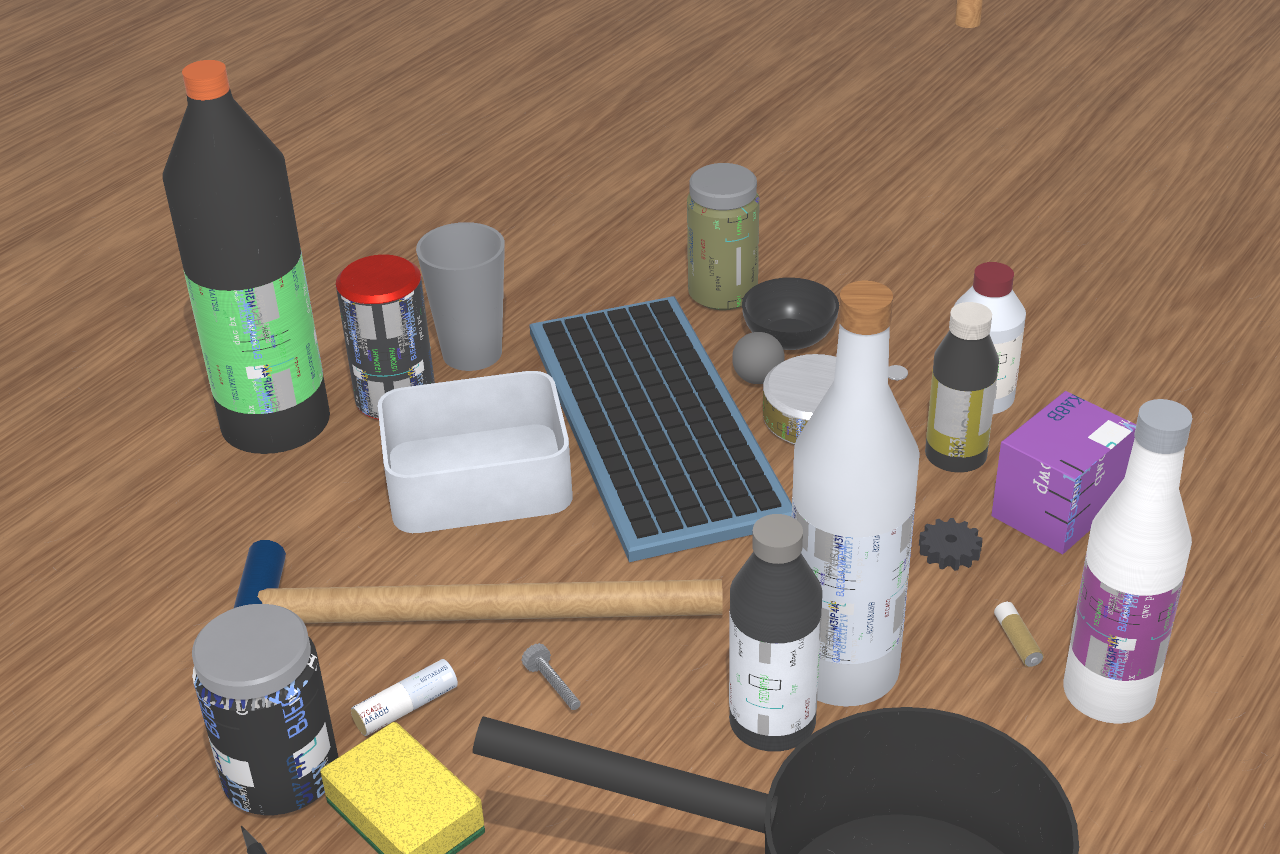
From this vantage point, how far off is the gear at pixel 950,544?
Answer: 124 centimeters
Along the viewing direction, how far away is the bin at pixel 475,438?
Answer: 137 centimeters
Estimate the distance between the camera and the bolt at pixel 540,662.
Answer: 116 centimeters
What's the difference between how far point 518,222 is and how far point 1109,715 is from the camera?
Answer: 51 centimeters
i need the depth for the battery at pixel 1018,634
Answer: 117 centimeters
